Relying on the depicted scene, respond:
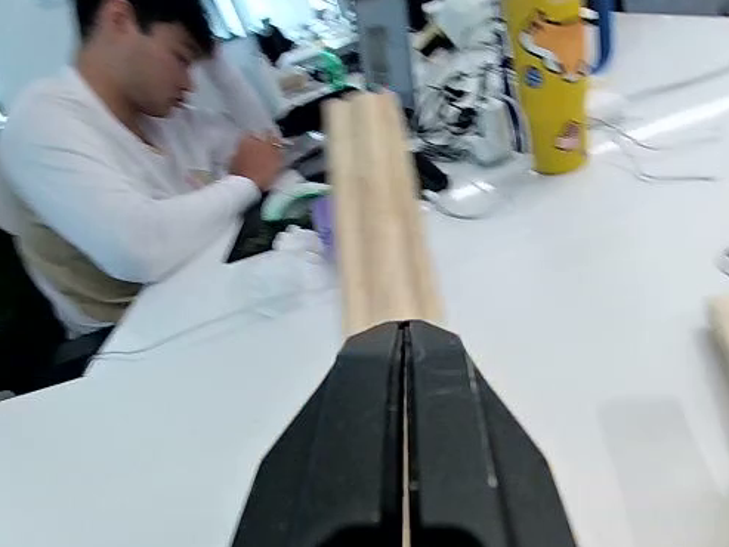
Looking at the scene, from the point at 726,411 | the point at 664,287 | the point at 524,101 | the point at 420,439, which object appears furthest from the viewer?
the point at 524,101

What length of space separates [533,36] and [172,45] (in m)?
0.64

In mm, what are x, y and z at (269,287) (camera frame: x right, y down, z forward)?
(-106, 17, 515)

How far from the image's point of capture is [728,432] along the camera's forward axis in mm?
221

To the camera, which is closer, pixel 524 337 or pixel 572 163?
pixel 524 337

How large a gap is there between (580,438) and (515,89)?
17.13 inches

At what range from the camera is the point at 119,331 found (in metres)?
0.58

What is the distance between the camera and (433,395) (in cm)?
6.6

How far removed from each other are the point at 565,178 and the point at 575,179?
15 millimetres

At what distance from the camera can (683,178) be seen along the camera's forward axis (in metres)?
0.45

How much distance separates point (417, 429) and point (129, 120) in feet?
3.04

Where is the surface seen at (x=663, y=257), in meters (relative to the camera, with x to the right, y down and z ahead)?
(0.250, -0.013, 0.359)

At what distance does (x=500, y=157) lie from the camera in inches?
25.18

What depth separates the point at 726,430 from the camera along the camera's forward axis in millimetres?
222

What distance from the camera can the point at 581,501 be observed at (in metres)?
0.22

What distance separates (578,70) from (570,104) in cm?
3.5

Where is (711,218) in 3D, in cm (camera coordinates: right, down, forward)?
(31.0, -5.0, 38.2)

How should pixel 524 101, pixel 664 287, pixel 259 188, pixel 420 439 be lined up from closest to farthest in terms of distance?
pixel 420 439 → pixel 664 287 → pixel 524 101 → pixel 259 188

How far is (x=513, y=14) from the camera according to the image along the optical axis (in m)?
0.48

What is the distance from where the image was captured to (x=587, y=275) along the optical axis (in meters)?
0.37

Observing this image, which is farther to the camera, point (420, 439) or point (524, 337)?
point (524, 337)

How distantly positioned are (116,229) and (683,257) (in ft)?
2.21

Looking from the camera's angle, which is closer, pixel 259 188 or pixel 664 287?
pixel 664 287
